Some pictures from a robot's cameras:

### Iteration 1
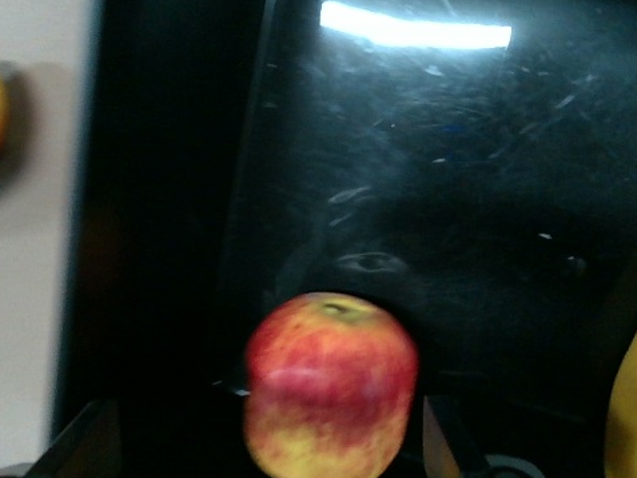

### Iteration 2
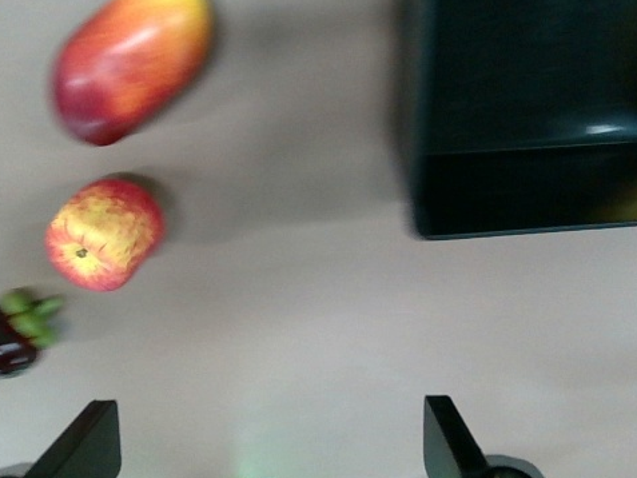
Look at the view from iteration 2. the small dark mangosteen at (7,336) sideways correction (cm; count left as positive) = 22.3

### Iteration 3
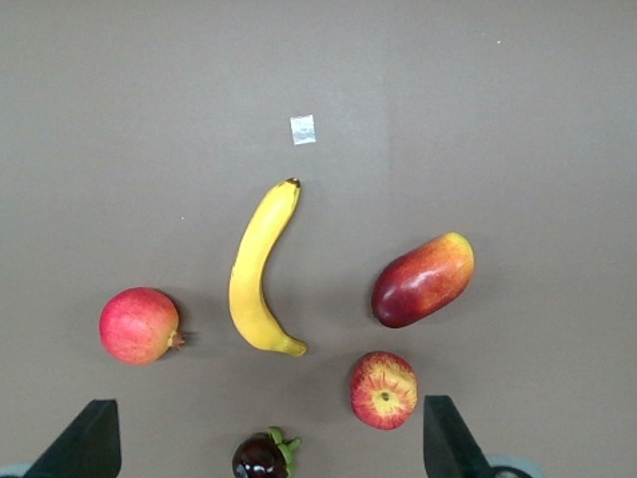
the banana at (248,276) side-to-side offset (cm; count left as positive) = 5.1
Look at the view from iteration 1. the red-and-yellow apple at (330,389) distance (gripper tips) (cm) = 2.5
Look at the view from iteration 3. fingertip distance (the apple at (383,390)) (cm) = 36.9
